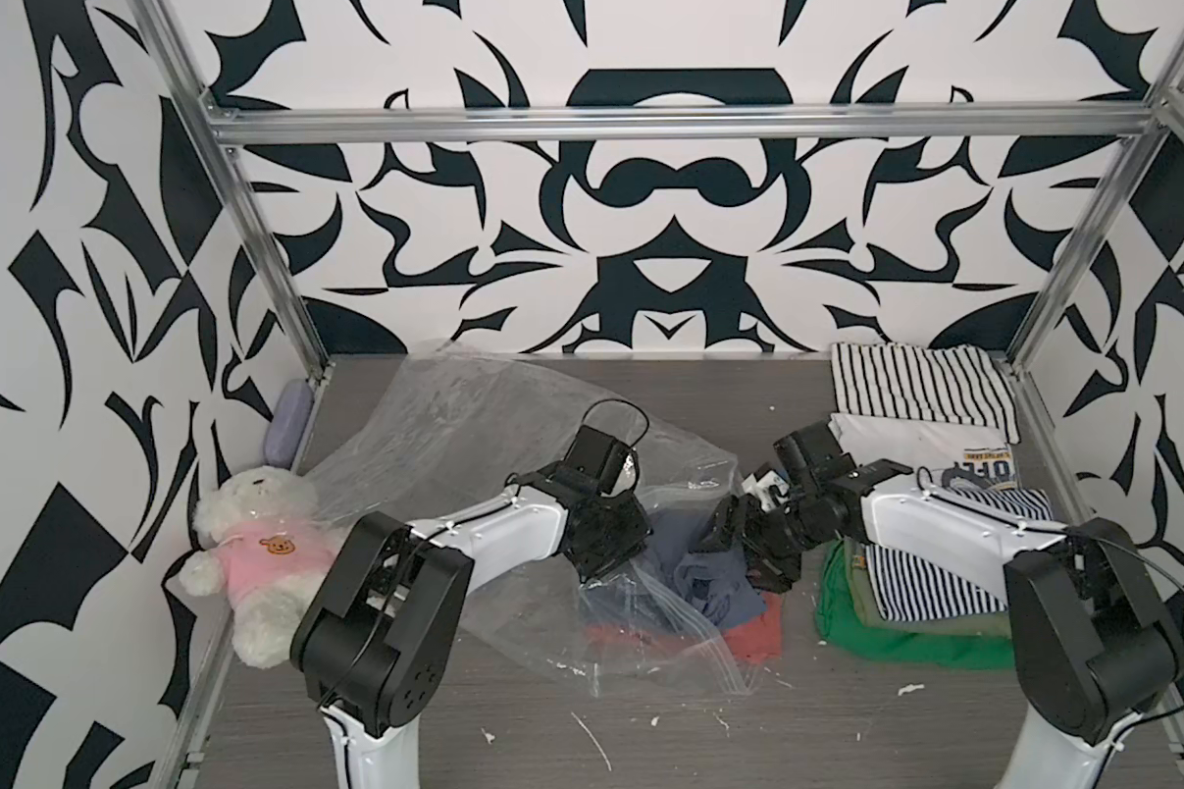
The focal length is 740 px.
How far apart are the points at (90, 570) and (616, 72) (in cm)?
82.6
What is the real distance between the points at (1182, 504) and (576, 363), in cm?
86.7
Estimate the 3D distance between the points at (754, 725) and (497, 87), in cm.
83.0
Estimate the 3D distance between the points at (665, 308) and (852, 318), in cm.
30.7
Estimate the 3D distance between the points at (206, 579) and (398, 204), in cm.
55.3
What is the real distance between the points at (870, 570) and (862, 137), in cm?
56.8
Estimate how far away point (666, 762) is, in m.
0.836
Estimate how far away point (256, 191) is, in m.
1.031
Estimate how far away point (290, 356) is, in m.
1.216
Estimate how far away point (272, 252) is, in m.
1.080
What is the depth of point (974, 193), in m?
1.046
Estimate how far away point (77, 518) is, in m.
0.761
